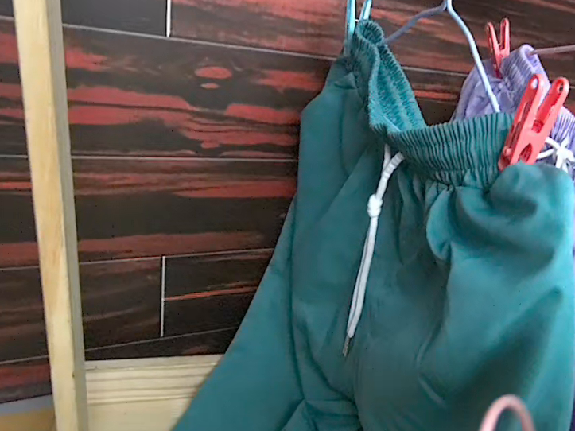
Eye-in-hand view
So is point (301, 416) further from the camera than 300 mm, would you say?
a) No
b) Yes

b) Yes

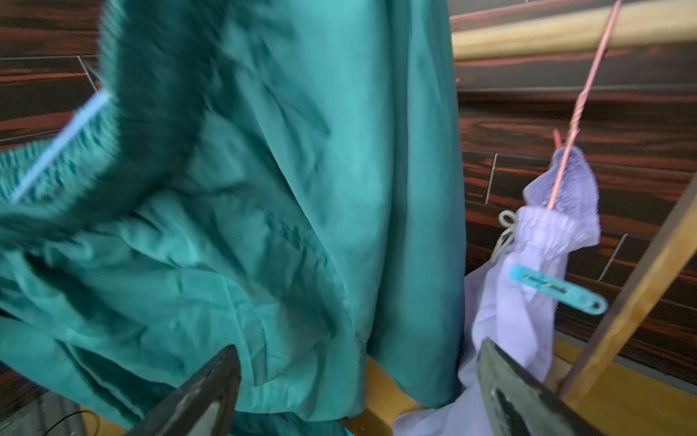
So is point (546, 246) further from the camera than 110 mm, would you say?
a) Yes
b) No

a) Yes

